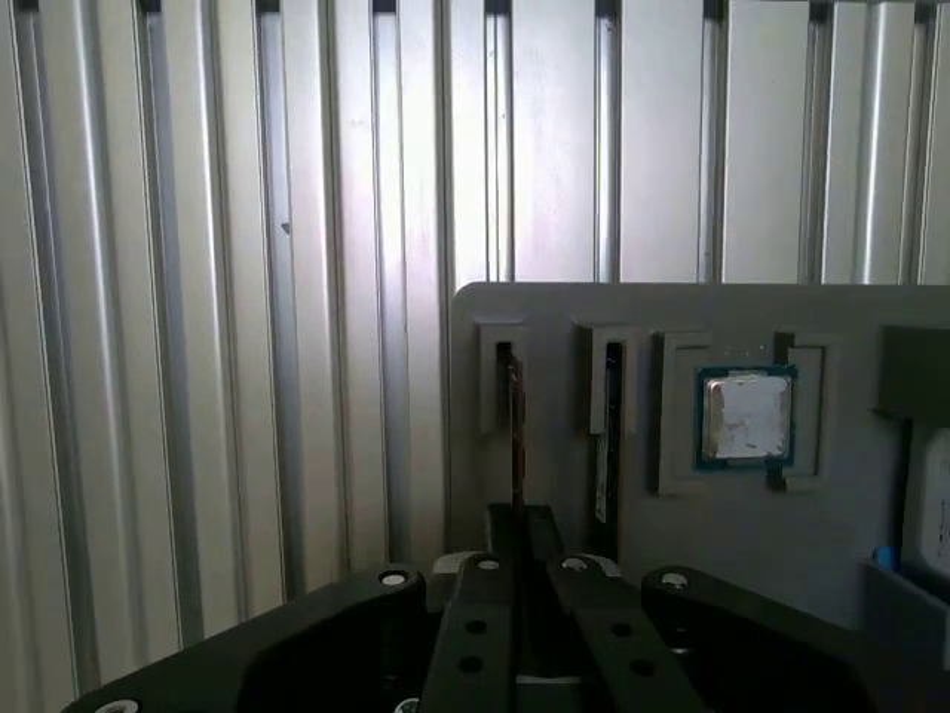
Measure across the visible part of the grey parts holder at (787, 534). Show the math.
Actual size ~ 16.6 cm
Opposite edges: (452, 451), (899, 456)
Apparent size = sqrt((899 - 452)**2 + (456 - 451)**2) = 447 px
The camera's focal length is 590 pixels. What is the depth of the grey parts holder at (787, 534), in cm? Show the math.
Depth = focal length * actual size / apparent size = 590 * 16.6 / 447 = 21.9 cm
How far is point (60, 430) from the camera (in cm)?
20.9
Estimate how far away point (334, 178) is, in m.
0.204
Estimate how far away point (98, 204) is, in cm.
20.1
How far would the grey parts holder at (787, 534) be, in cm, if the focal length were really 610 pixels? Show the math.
Depth = focal length * actual size / apparent size = 610 * 16.6 / 447 = 22.7 cm
